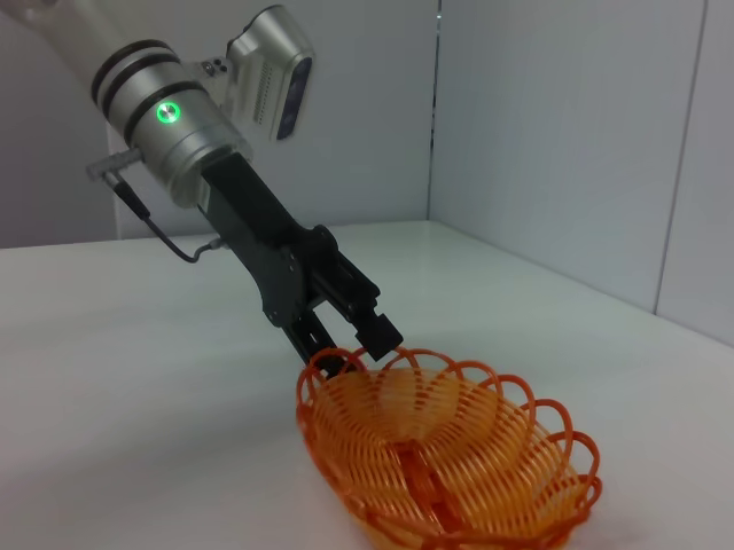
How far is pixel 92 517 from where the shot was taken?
0.315 meters

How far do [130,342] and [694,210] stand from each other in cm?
44.4

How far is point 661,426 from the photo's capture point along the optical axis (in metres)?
0.410

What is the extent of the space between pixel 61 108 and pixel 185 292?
33.4 cm

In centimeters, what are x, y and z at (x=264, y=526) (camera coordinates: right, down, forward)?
(-4.9, 11.2, 31.2)

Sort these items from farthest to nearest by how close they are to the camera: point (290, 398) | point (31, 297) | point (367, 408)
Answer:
point (31, 297) → point (290, 398) → point (367, 408)

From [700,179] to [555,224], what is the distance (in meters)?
0.179

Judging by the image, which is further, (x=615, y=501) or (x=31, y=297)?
(x=31, y=297)

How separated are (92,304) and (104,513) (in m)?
0.298

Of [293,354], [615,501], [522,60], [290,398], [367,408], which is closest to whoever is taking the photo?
[615,501]

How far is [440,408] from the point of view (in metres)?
0.383

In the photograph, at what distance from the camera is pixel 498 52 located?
30.20 inches

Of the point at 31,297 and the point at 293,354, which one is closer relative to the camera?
the point at 293,354

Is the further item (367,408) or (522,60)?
(522,60)

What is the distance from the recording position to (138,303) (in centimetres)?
58.7

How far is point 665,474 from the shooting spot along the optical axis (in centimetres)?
36.2

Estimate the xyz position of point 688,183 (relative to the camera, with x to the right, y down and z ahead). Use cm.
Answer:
(24.9, -7.4, 55.6)

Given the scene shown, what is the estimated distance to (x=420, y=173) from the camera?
3.028ft

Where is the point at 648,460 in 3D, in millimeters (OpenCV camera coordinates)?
(146, 98, 375)

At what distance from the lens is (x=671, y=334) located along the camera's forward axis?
1.823 feet

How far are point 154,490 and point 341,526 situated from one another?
9.4cm

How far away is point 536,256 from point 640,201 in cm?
15.8

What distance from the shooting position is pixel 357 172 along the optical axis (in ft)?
2.911
